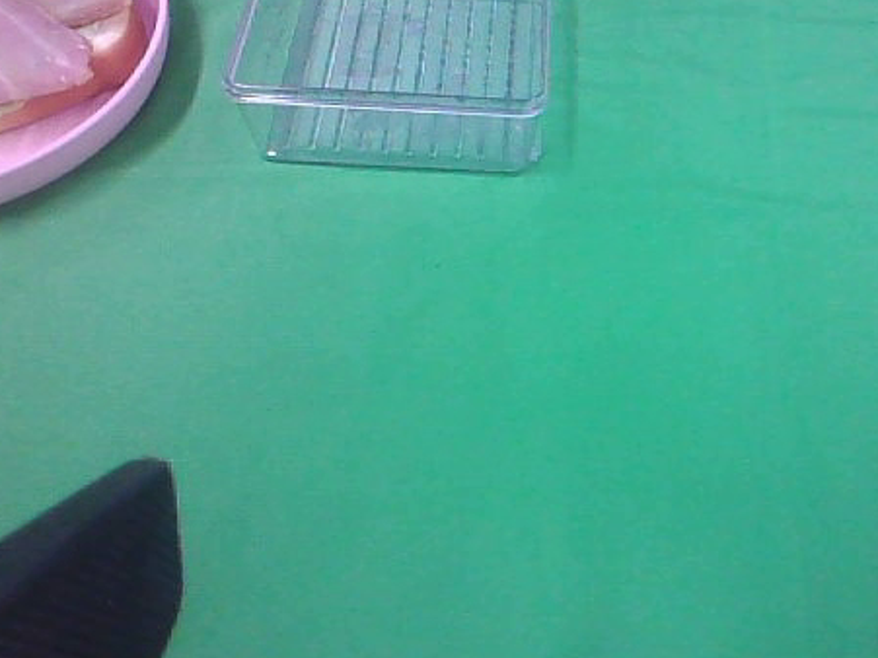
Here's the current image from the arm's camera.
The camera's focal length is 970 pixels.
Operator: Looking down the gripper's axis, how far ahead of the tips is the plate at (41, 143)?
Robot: 12.7 in.
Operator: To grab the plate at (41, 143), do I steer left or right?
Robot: Left.
